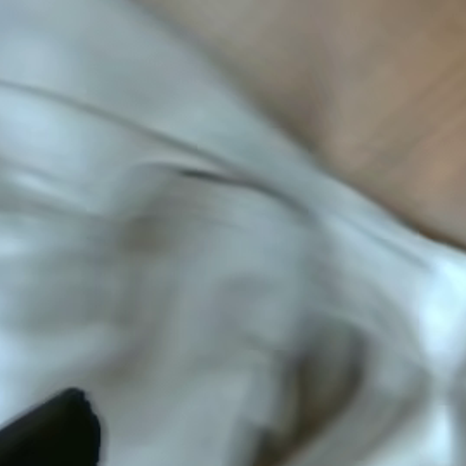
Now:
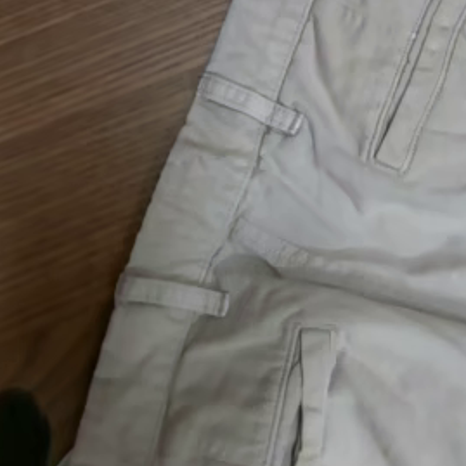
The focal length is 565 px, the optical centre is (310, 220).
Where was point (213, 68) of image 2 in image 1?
out of view
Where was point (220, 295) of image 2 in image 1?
out of view
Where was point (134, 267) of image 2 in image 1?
out of view
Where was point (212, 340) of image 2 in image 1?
out of view
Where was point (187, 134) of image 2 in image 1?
out of view
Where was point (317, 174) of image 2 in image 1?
out of view
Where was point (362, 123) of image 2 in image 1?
out of view
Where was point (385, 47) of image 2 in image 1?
out of view
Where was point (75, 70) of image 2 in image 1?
out of view
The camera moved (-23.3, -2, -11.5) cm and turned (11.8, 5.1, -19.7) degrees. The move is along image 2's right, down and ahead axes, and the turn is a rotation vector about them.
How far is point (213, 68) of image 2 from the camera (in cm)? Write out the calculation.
In image 1: out of view, so can't triangulate
Depth ≈ 28.6 cm
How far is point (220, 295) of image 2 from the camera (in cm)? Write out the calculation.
In image 1: out of view, so can't triangulate
Depth ≈ 29.3 cm
